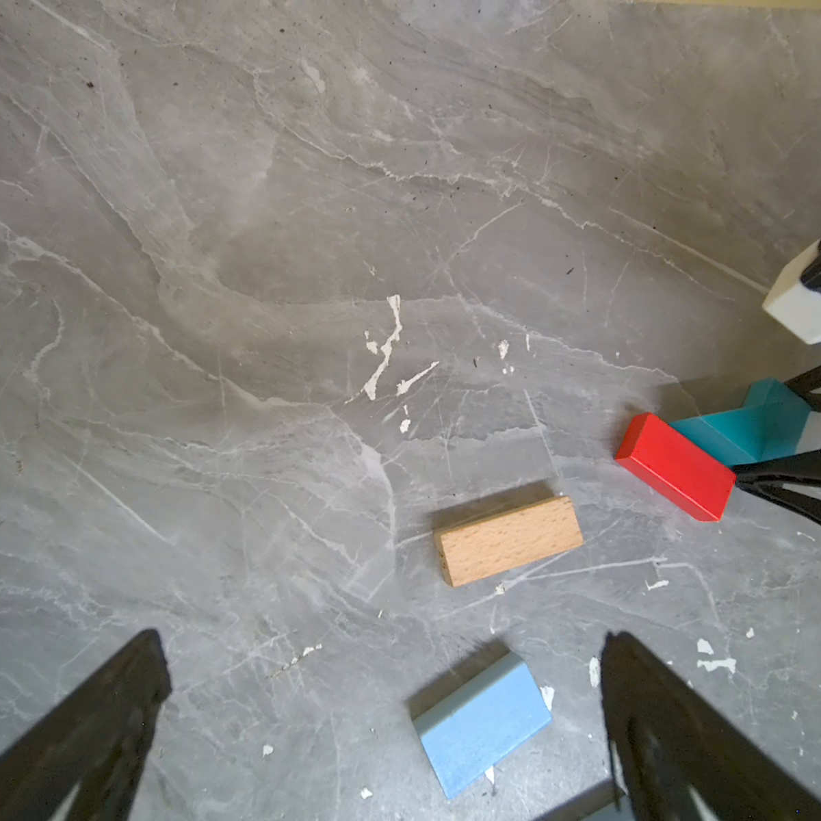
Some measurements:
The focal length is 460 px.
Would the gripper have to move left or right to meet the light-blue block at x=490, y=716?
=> Right.
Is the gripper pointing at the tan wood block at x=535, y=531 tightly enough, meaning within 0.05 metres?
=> No.
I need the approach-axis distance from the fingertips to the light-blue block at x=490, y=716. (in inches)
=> 2.6 inches.
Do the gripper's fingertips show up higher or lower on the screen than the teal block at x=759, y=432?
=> Lower.
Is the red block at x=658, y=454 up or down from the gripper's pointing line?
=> Down.
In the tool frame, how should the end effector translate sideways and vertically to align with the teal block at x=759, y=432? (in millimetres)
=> Right 211 millimetres, down 40 millimetres.
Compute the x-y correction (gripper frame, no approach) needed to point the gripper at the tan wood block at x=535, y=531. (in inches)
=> Right 3.2 inches, down 2.9 inches.
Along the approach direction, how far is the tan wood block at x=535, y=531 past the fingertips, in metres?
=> 0.120 metres.
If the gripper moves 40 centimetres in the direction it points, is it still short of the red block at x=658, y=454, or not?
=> No.
